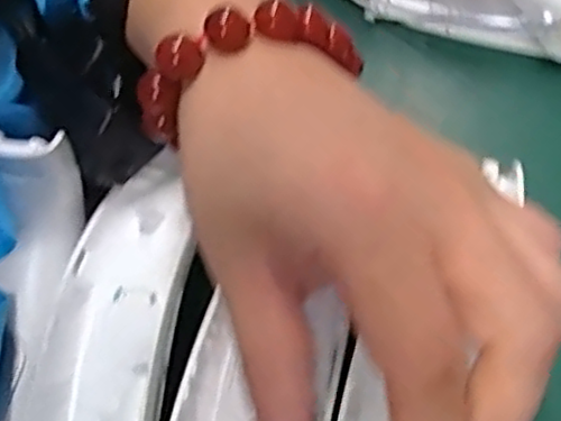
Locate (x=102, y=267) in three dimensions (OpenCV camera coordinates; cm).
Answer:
(-6.8, 2.1, 29.6)

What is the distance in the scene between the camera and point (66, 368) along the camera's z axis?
0.963 feet

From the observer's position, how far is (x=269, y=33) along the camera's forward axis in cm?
22.8

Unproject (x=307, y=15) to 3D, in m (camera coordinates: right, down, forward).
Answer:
(0.009, -0.063, 0.235)

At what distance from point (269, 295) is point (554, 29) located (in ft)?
0.64

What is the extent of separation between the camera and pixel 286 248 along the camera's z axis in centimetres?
19.1

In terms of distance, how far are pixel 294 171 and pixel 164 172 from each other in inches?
5.18

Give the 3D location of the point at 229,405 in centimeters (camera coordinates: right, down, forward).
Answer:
(-1.7, 6.9, 27.5)

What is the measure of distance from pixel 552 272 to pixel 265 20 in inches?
4.42

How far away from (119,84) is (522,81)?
184mm

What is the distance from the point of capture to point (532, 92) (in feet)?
1.10

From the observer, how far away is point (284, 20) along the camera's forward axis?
0.23 metres

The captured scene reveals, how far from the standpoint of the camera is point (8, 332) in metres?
0.29

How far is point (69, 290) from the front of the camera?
0.975 feet

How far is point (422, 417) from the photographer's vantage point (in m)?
0.18

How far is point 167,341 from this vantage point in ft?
0.90
